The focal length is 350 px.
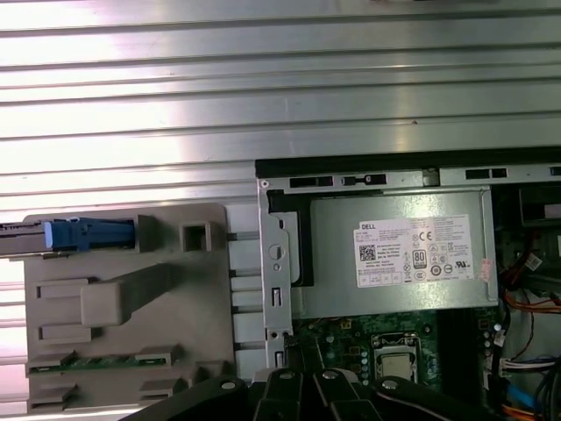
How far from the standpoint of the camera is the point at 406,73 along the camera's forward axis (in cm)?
39.2

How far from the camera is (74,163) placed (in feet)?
1.25

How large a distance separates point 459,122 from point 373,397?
1.233 feet

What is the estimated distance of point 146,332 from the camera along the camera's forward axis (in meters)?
0.37

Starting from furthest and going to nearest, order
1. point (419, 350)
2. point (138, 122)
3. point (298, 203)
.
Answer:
point (138, 122) → point (419, 350) → point (298, 203)

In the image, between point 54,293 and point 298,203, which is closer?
point 298,203

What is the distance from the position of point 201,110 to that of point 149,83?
65mm

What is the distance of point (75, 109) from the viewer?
38.2 cm

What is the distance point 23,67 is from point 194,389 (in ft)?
1.45

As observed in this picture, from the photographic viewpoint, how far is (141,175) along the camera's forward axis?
1.250ft

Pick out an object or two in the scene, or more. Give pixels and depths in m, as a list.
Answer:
- disk [79, 235]: 0.243 m

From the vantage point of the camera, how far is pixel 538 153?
0.717 ft

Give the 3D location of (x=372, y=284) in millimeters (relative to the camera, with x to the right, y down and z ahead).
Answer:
(59, 45, 223)

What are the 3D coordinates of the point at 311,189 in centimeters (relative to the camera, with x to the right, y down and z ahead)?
(1.9, -1.6, 21.5)

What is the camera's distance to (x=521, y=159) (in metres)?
0.22

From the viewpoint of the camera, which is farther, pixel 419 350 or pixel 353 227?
pixel 419 350

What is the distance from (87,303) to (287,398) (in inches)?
7.56

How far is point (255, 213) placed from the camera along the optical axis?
1.254 ft
